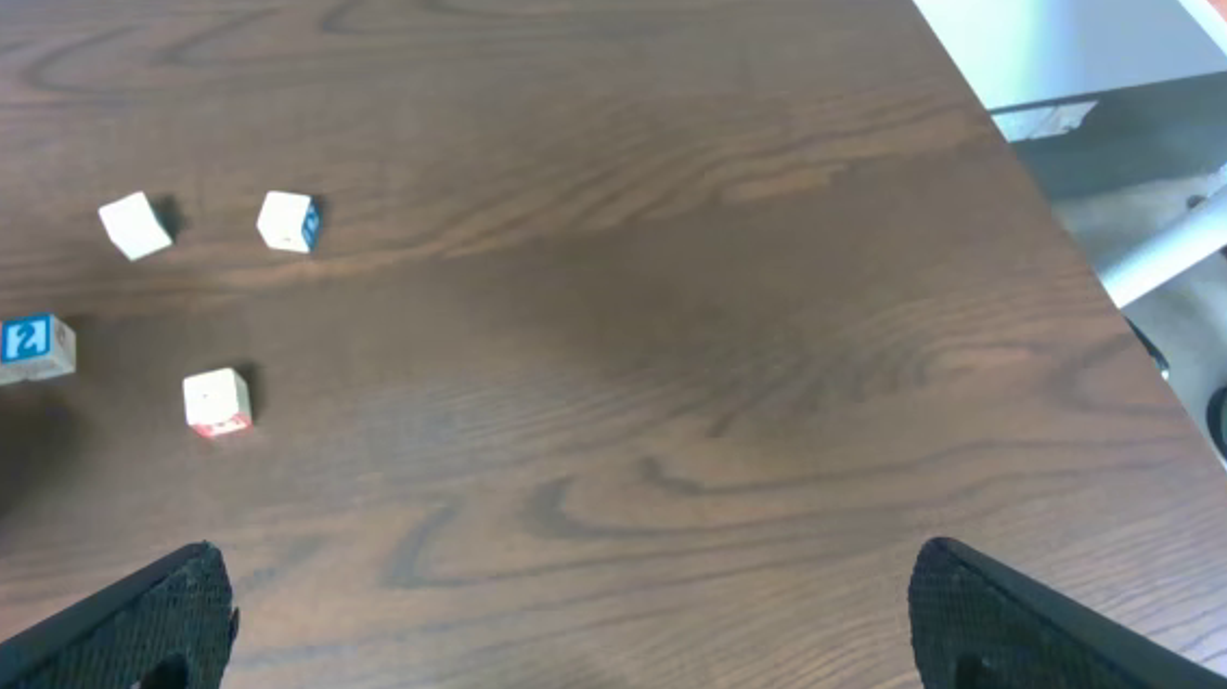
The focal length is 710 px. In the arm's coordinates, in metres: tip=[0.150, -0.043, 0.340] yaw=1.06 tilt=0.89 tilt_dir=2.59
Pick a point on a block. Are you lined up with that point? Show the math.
Block: at (215, 388)
Spot straight below the gripper: (527, 666)
Gap right in the picture ~ -0.199 m
Gap up in the picture ~ 0.153 m
Picture right, in the arm's axes = (cos(yaw), sin(yaw)) = (cos(1.06), sin(1.06)) = (0.489, 0.872)
Picture up, in the arm's axes = (-sin(yaw), cos(yaw)) = (-0.872, 0.489)
Move = gap right * picture right + gap up * picture up = -0.199 * (0.489, 0.872) + 0.153 * (-0.872, 0.489) = (-0.231, -0.099) m
New position = tip + move = (0.150, -0.043) + (-0.231, -0.099) = (-0.081, -0.142) m
Distance to move = sqrt((-0.231)**2 + (-0.099)**2) = 0.251 m
Lined up (within 0.02 m)? 0.251 >= 0.02, so no
